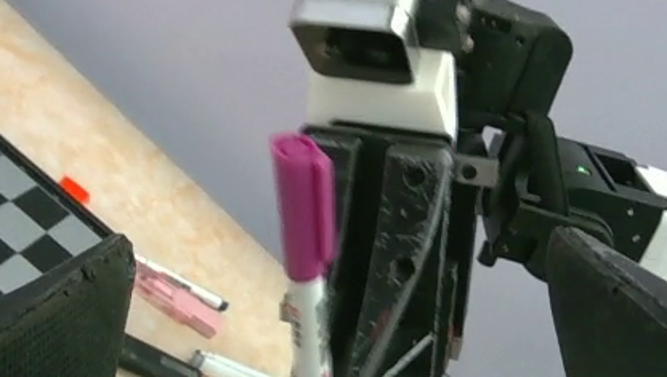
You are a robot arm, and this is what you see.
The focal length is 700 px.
Prompt: How far away from the viewer does pixel (114,74) sit?
Response: 81.5 centimetres

Prompt: Of the two, pixel (300,149) and pixel (77,209), which is closest to the camera?
Response: Pixel (300,149)

Prompt: Any idea how far pixel (77,209) is from pixel (247,286)?
Response: 18.9 centimetres

Prompt: quick check: pixel (180,324) or pixel (444,146) closer to cam?
Response: Pixel (444,146)

Prompt: For pixel (247,286) and pixel (446,42), how much farther from the camera is the first?
Response: 43.7 centimetres

